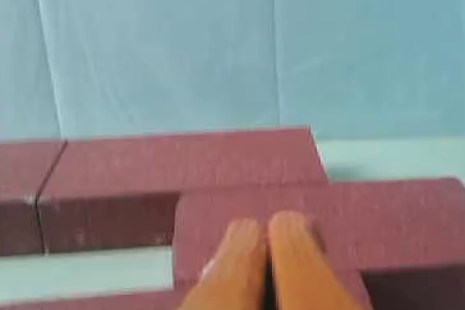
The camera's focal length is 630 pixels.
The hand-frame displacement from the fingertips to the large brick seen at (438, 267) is 113 millimeters right, 182 millimeters down and 252 millimeters forward.
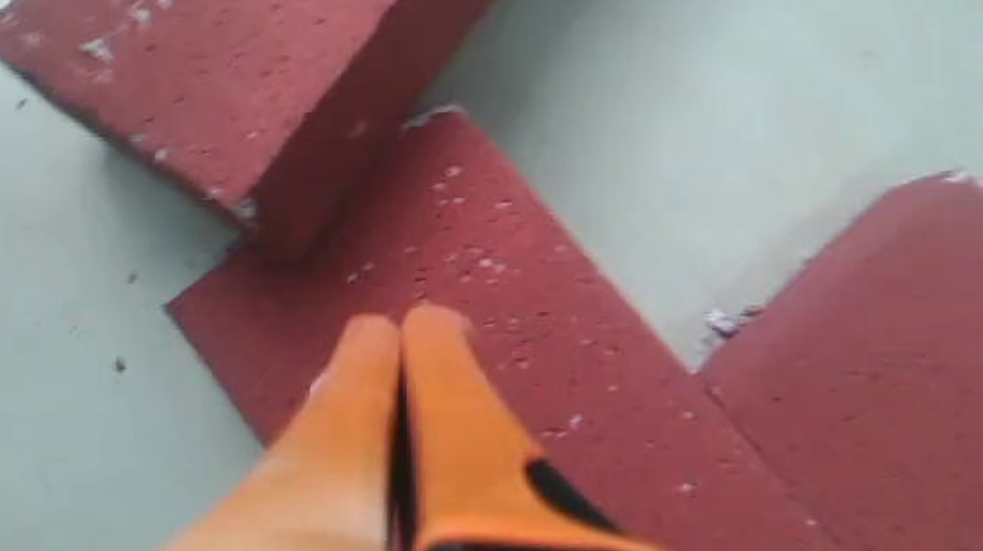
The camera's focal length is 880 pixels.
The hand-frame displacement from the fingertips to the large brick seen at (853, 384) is 140 millimeters right, 94 millimeters down and 130 millimeters forward.
